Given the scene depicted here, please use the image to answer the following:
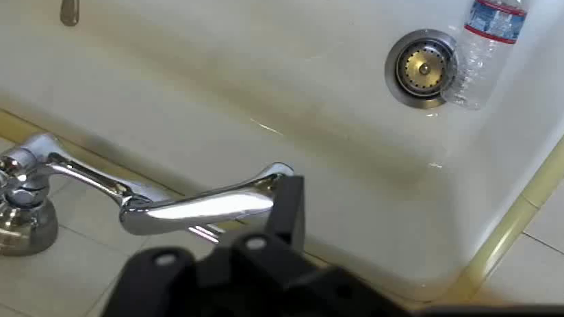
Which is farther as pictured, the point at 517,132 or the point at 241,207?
the point at 517,132

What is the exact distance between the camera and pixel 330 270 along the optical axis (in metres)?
0.098

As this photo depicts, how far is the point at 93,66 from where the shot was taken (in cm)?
73.3

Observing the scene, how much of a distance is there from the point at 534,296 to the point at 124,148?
0.532 meters

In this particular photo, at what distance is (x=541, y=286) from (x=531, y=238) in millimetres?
67

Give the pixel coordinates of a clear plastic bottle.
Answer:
[495,20]

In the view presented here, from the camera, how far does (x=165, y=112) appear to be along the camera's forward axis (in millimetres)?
717

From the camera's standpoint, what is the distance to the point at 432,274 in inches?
24.69

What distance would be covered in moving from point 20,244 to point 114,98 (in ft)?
0.853

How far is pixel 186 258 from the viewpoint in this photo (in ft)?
0.370

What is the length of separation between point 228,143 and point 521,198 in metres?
0.393

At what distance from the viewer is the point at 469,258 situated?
607 mm

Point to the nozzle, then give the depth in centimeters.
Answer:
[198,211], 40.2 centimeters

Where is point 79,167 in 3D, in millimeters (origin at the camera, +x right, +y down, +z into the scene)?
(-177, 7, 469)

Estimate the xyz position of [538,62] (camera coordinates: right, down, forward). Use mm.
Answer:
(324, -121, 600)

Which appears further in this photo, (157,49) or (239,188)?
(157,49)

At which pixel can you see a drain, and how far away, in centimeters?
(422, 68), 68.0 centimeters

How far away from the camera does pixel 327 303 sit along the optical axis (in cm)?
8.8

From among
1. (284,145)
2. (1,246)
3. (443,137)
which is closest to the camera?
(1,246)

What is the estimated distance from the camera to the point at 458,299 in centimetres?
61.3
